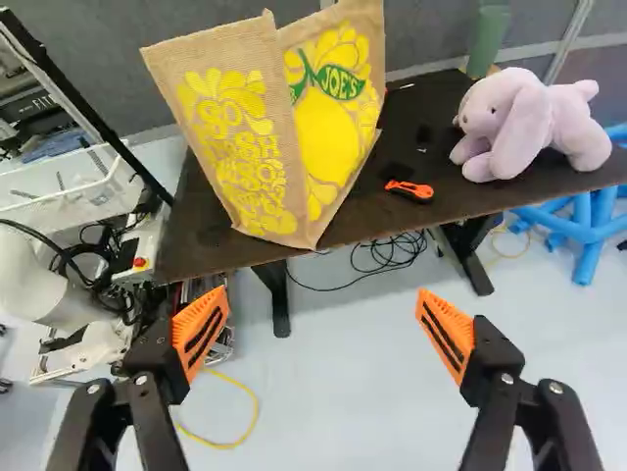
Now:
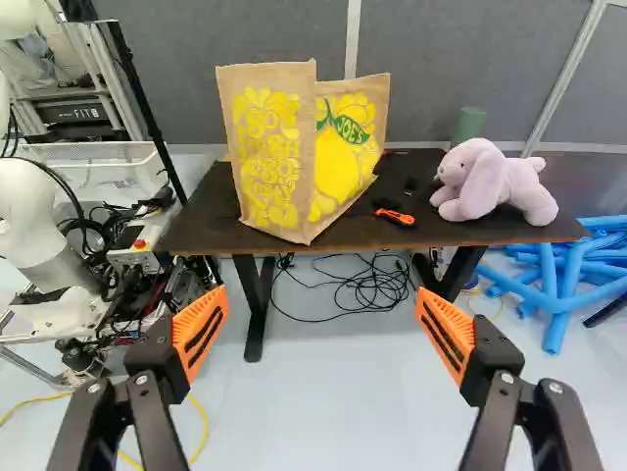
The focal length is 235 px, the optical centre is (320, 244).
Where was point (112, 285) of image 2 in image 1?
[129, 306]
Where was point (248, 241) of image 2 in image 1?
[248, 254]
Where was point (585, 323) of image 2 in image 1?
[619, 247]
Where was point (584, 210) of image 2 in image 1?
[622, 115]
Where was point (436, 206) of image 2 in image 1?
[458, 164]
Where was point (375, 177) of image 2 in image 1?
[379, 132]
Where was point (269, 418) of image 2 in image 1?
[309, 386]
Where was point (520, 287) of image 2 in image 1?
[549, 219]
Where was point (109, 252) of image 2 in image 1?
[113, 277]
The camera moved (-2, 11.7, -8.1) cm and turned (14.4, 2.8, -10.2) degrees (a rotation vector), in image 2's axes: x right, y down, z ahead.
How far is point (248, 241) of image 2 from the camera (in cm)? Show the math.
Match in image 1: (248, 254)
Lens distortion: small
Corrected for the turn = (248, 254) rotated by (-14.4, -2.8, 10.2) degrees = (226, 300)
Shift in y = 300 - 241 = 59 px
Pixels from centre = 300 - 244 = 56 px
Depth = (focal length * move down - pixels from centre * move ahead) / shift = (235 * 11.7 - 56 * (-8.1)) / 59 = (2749.5 - (-453.6)) / 59 = 3203.1 / 59 = 54.3 cm
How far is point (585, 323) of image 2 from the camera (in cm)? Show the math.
Match in image 1: (619, 247)
Lens distortion: too large to triangulate
Depth by eye ≈ 104.6 cm
